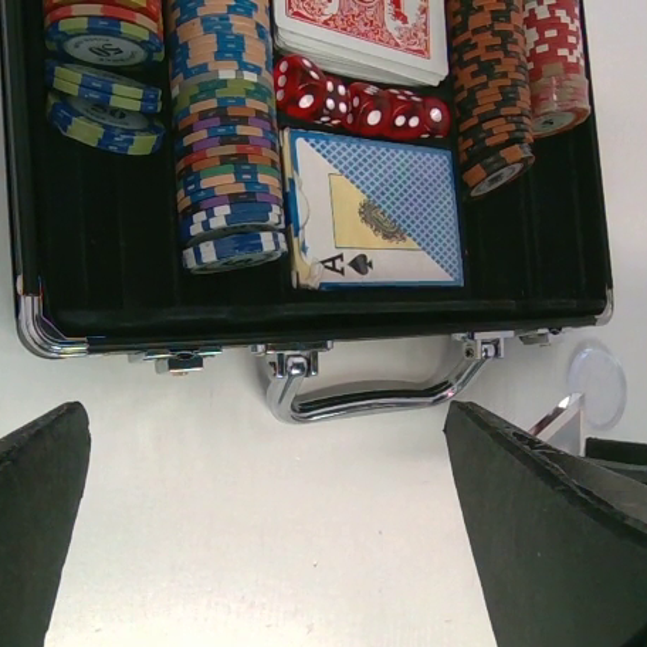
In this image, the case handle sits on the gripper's right.
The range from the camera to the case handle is 0.280 m.
